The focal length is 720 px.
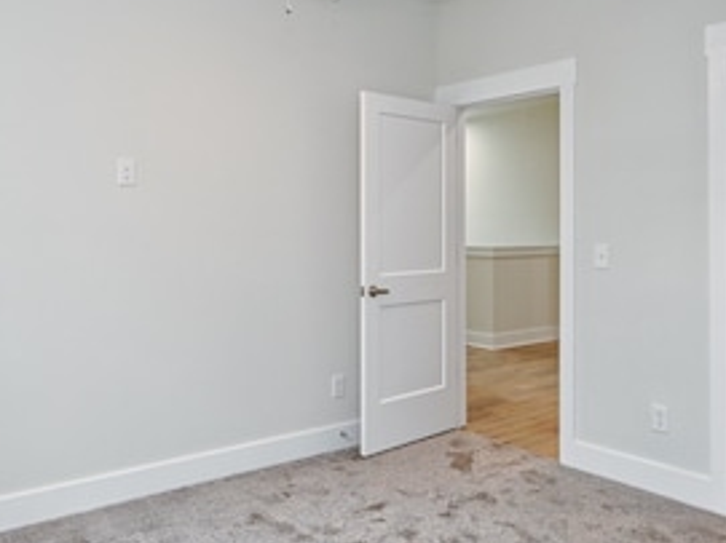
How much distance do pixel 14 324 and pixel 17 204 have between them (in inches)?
19.5

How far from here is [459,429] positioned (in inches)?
175

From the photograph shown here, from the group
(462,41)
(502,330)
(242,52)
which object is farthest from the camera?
(502,330)

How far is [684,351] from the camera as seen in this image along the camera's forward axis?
3.30 m

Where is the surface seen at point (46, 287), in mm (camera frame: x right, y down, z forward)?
(-1340, 62, 3010)

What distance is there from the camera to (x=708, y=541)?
9.49ft

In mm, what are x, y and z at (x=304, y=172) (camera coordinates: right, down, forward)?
(-323, -537, 3816)

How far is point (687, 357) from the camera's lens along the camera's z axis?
3285 mm

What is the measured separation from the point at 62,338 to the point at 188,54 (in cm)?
142

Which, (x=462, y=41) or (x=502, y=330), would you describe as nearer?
(x=462, y=41)

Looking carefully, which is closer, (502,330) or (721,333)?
(721,333)

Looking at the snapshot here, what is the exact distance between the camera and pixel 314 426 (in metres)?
3.93

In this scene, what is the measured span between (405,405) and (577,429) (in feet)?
3.02

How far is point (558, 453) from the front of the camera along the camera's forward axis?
3923mm

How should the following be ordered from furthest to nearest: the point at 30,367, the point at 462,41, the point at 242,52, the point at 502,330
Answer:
the point at 502,330 → the point at 462,41 → the point at 242,52 → the point at 30,367

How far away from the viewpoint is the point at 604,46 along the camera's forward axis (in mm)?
3481

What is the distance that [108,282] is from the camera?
3177 mm

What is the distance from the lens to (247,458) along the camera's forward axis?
3.65 metres

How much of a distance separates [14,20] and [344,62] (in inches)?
67.3

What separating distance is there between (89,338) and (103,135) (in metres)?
0.89

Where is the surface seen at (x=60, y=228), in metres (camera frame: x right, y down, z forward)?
(-1.29, -0.19, 3.02)

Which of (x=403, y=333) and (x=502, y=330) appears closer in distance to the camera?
(x=403, y=333)

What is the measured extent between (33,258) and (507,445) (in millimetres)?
2669
